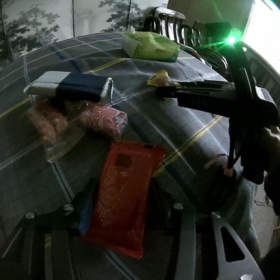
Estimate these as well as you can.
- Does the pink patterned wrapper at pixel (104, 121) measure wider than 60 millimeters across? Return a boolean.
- false
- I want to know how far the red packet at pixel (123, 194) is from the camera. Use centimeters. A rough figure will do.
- Somewhere near 11 centimeters.
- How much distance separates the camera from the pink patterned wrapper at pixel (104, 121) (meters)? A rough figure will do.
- That's 0.14 meters.
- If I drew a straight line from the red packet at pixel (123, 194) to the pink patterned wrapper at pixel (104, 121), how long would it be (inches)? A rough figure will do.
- Roughly 3 inches in a straight line.
